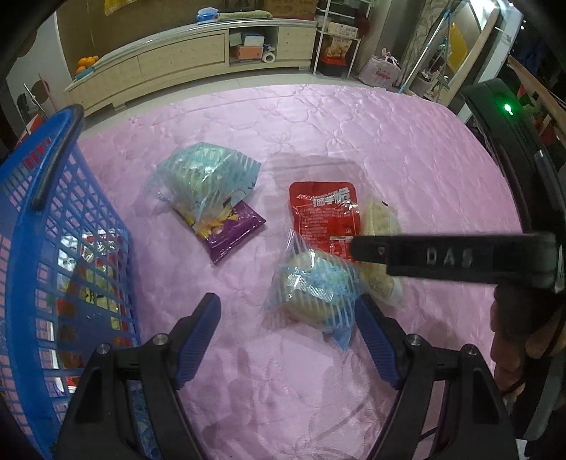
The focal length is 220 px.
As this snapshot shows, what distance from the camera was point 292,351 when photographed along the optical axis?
0.139 meters

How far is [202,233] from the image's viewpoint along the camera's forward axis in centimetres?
16.2

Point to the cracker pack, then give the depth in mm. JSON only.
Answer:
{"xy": [380, 219], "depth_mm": 170}

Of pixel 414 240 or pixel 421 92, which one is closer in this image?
pixel 414 240

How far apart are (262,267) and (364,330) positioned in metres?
0.091

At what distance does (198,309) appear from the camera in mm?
94

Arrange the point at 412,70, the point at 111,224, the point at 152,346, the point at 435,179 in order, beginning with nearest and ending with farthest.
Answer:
1. the point at 152,346
2. the point at 111,224
3. the point at 435,179
4. the point at 412,70

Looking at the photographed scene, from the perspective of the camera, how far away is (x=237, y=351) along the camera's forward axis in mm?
135

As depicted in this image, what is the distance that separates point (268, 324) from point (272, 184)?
124mm

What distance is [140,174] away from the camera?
0.192 metres

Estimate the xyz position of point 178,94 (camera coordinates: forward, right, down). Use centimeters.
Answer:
(97.8, -64.6, -85.5)

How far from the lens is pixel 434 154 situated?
0.868 ft

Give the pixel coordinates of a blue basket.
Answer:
[39, 226]

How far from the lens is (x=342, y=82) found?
3.947 ft

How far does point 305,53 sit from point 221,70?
0.573 metres

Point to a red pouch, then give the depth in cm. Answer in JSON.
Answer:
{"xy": [324, 219], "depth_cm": 18.1}

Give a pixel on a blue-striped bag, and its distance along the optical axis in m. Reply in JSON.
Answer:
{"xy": [315, 287], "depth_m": 0.142}

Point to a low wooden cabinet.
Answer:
(184, 60)

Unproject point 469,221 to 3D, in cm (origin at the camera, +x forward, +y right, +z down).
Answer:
(21.4, 24.5, -2.0)

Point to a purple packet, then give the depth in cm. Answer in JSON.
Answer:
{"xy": [230, 230], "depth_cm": 16.6}

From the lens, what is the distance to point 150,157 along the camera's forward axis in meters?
0.204

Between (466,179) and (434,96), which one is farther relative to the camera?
(434,96)

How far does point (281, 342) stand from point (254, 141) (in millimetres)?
202
